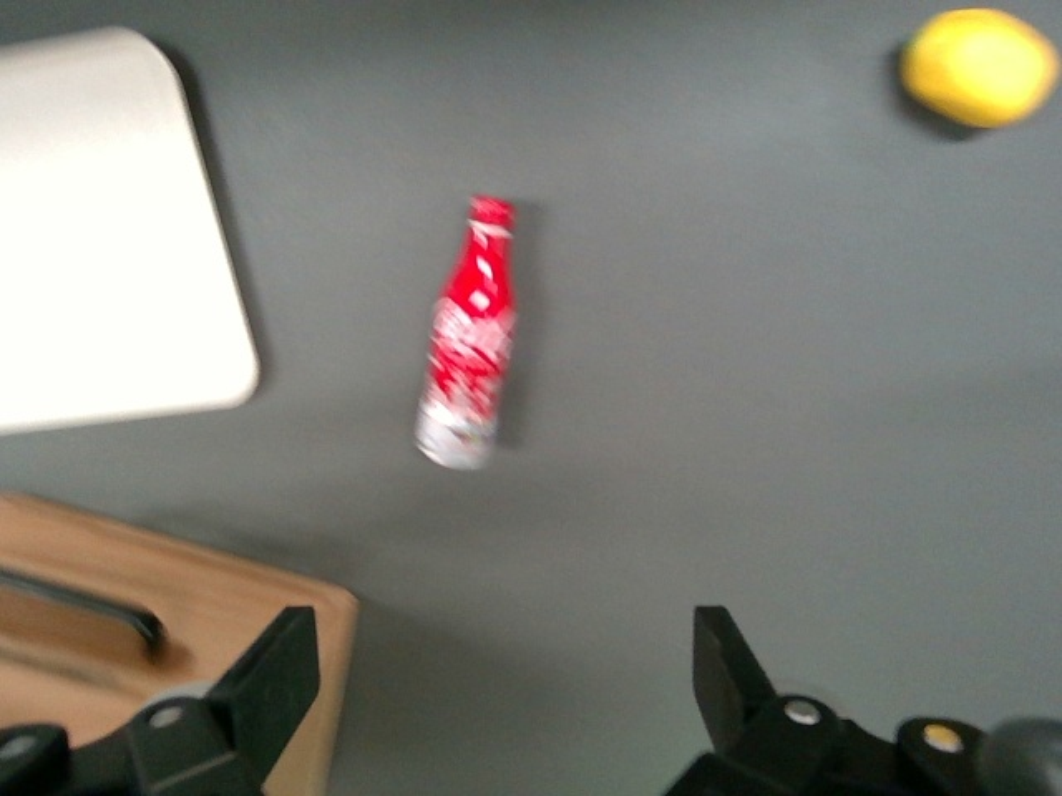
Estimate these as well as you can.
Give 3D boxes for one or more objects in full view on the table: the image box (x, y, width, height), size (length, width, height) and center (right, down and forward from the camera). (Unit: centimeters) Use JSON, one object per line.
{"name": "red bottle", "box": [417, 196, 99, 273], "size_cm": [18.6, 5.5, 5.1], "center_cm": [-4.0, -4.5, 45.4]}

